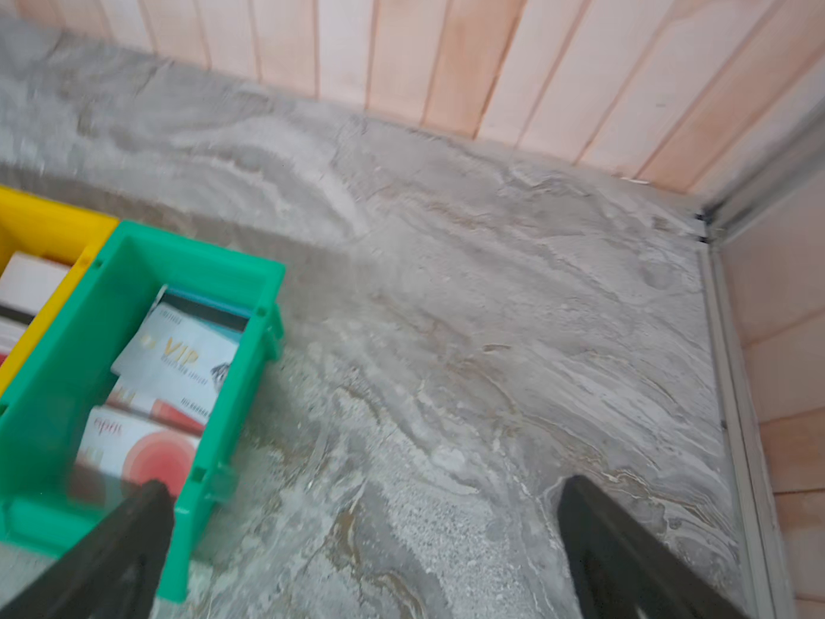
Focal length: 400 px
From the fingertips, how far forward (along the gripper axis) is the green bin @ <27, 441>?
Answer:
Approximately 3.9 inches.
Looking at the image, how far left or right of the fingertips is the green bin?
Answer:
7.7 inches to the left.
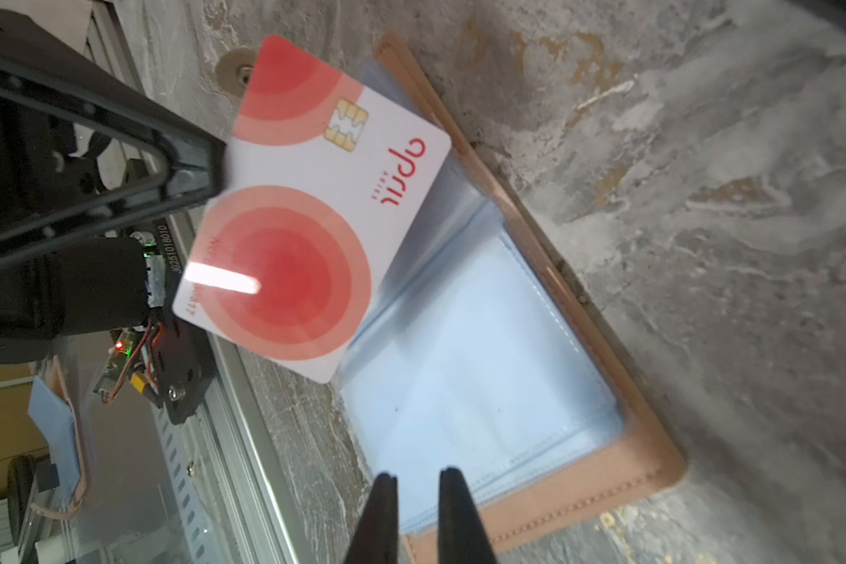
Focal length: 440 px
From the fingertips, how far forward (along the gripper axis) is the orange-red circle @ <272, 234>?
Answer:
Approximately 1.7 inches.
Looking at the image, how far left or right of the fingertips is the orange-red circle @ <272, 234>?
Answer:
1.5 inches to the left.
